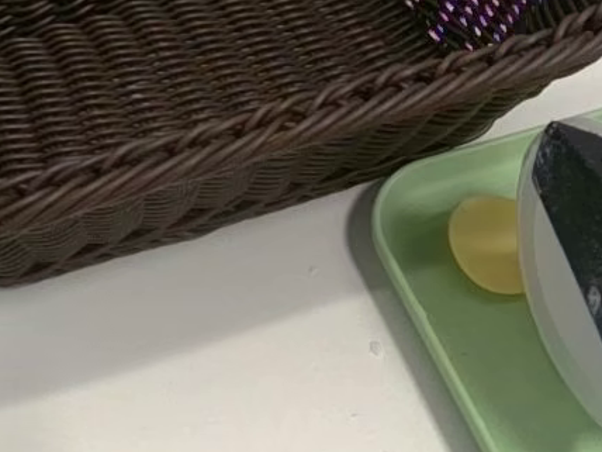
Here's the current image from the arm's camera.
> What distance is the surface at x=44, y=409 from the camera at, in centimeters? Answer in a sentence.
Along the camera's viewing axis, the surface at x=44, y=409 is 32.8 centimeters out.
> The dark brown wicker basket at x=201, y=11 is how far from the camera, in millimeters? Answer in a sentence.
The dark brown wicker basket at x=201, y=11 has a depth from the camera of 434 millimeters.
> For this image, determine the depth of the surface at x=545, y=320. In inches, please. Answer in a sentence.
The depth of the surface at x=545, y=320 is 13.2 inches.
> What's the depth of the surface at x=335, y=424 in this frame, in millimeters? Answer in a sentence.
In camera coordinates, the surface at x=335, y=424 has a depth of 334 millimeters.
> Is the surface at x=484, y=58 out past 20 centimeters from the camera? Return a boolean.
true
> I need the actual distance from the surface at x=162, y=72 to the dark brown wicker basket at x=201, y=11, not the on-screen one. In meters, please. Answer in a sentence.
In the real scene, the surface at x=162, y=72 and the dark brown wicker basket at x=201, y=11 are separated by 0.045 meters, point to point.
